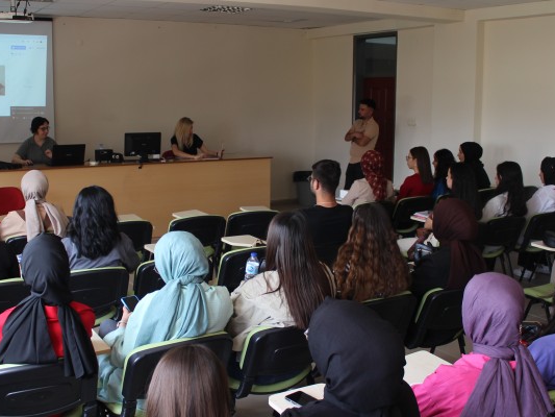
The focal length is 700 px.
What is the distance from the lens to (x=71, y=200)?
7.91 m

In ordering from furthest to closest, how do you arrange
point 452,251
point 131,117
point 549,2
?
point 131,117, point 549,2, point 452,251

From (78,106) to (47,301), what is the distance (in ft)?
24.5

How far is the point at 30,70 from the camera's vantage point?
919 centimetres

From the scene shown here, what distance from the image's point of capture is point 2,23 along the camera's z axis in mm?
8806

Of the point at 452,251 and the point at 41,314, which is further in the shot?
the point at 452,251

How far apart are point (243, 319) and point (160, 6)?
20.3 ft

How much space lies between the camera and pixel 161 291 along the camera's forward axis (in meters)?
2.88

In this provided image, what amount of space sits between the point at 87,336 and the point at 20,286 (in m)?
0.98

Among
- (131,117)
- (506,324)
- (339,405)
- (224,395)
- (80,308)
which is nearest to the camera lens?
(224,395)

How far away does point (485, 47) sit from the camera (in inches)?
358

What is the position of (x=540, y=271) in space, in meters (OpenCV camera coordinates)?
(2.57, 0.62, 6.96)

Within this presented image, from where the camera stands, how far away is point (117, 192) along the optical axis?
8225 mm

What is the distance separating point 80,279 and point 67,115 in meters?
6.34

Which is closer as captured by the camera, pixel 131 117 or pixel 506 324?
pixel 506 324

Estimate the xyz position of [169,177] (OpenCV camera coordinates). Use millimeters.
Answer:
(-1327, -376, 8584)

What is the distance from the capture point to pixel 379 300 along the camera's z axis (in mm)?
3478

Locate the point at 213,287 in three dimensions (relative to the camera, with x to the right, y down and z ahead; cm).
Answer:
(-28, 34, 307)

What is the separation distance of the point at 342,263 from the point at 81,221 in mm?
1559

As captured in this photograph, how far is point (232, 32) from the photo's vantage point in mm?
10790

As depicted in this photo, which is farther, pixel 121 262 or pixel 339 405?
pixel 121 262

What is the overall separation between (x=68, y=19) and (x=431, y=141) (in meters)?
5.19

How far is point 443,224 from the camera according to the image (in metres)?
4.21
